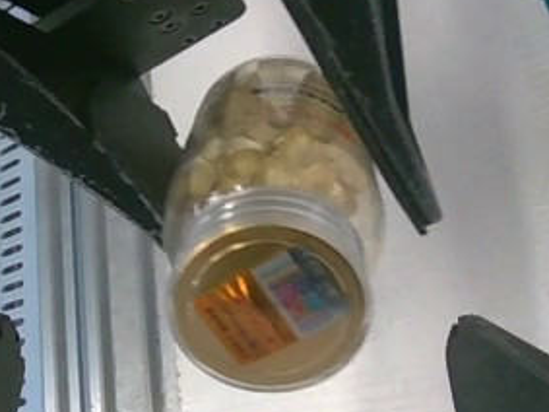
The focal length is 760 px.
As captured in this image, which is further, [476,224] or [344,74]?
[476,224]

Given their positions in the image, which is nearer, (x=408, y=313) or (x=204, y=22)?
(x=204, y=22)

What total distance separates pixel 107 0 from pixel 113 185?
0.045m

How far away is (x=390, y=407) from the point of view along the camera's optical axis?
0.984ft

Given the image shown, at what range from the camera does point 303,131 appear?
166mm

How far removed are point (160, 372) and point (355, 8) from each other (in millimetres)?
244

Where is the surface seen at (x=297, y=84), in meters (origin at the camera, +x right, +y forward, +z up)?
(0.006, 0.189, 0.030)

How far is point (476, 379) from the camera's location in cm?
13.3

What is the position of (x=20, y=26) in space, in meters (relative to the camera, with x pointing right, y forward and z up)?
(-0.057, 0.169, 0.040)

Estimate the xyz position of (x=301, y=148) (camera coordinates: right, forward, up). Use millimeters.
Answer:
(6, 159, 12)

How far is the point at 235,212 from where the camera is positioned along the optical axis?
14.1 centimetres

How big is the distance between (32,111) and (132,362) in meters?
0.228

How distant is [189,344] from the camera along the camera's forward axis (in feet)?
0.485

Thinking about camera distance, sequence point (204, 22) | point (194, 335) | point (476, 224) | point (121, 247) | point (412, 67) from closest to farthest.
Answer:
point (194, 335) → point (204, 22) → point (476, 224) → point (412, 67) → point (121, 247)

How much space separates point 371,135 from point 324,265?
54 millimetres

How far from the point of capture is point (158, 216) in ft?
0.620

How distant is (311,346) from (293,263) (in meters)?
0.019

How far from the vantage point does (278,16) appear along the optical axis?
37.6cm

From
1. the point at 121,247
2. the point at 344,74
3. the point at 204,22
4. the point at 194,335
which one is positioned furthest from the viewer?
the point at 121,247

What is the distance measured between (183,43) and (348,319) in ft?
0.367

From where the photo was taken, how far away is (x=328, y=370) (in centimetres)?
14.9

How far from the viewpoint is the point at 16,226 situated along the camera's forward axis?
0.437 m
